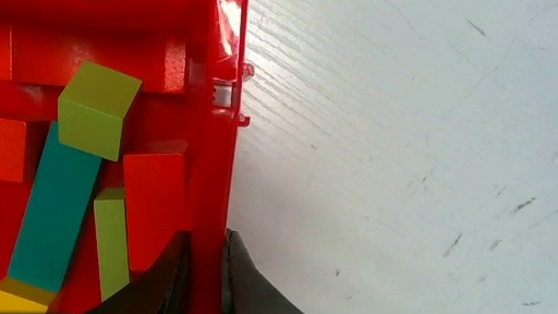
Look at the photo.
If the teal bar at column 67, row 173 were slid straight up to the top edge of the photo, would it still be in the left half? Yes
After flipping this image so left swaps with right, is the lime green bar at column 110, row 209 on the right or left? Right
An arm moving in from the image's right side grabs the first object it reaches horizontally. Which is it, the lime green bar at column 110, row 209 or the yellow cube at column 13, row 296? The lime green bar
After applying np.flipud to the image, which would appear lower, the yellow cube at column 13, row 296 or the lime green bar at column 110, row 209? The lime green bar
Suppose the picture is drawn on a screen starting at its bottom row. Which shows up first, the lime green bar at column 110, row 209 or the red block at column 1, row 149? The lime green bar
